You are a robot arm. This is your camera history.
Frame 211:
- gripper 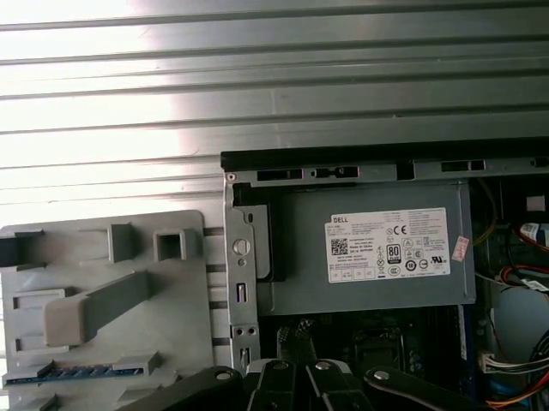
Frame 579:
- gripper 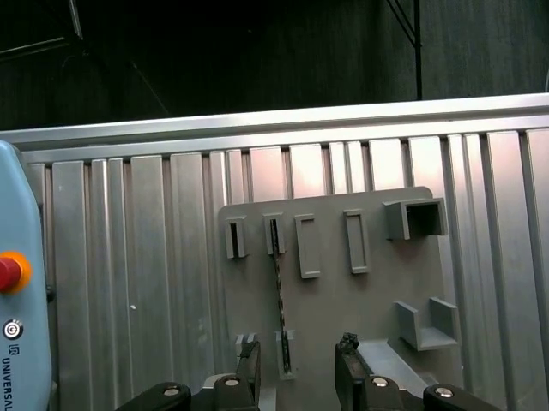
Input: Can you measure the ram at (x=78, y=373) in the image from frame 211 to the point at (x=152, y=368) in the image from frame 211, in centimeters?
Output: 7.6 cm
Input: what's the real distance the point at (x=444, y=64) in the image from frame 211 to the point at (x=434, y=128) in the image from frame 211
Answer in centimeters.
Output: 7.4 cm
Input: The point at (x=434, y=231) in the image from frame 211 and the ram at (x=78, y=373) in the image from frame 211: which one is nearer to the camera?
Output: The point at (x=434, y=231) in the image from frame 211
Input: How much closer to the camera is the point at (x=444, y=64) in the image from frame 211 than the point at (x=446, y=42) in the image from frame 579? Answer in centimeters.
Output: 81.4 cm
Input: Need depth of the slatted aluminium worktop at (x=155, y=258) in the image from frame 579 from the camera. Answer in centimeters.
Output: 33.1 cm
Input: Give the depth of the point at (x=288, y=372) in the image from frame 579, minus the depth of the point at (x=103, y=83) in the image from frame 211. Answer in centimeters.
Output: -7.7 cm
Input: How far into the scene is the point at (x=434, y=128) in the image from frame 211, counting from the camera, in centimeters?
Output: 37.4 cm
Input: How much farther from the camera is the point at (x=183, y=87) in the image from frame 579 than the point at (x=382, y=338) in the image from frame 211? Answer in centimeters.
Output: 84.3 cm
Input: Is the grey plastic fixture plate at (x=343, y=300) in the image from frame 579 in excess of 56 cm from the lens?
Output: No
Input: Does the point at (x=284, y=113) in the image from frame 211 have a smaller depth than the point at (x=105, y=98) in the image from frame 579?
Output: Yes
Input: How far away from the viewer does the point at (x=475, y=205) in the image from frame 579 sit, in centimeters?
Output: 33.2 cm
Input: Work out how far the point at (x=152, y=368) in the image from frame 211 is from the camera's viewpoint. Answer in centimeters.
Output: 34.6 cm
